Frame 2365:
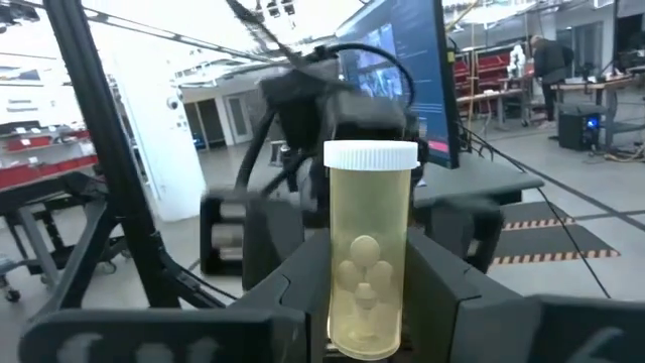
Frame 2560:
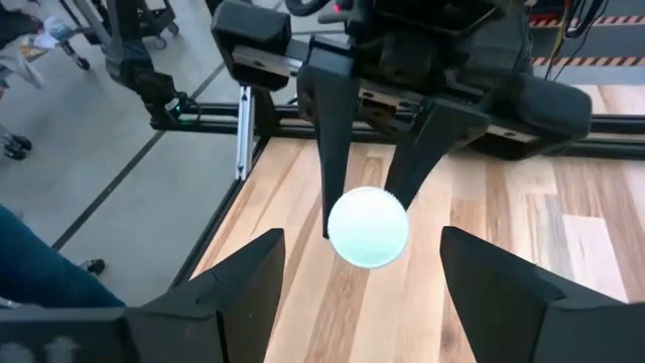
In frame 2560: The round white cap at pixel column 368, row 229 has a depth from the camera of 11 cm.
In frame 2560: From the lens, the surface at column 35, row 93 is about 275 cm away.
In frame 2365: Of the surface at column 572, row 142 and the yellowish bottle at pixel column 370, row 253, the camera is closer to the yellowish bottle at pixel column 370, row 253.
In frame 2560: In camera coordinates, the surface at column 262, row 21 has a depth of 15 cm.
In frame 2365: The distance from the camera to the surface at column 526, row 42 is 481 cm.
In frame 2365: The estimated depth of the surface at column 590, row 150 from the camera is 404 cm.
